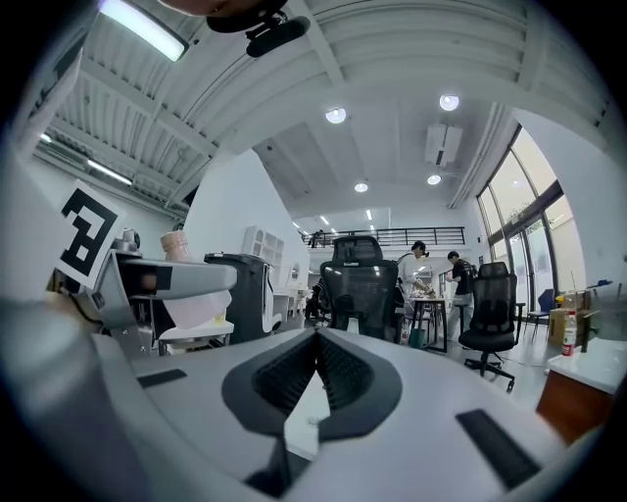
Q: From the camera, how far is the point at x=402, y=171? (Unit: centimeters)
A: 462.0 centimeters
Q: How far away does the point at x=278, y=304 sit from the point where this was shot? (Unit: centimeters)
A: 296.8 centimeters
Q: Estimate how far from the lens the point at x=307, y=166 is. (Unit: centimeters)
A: 527.5 centimeters
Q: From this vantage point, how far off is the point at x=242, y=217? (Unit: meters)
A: 2.572 meters
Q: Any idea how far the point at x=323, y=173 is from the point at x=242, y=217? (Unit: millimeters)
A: 4313 millimeters
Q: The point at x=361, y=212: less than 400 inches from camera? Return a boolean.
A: true
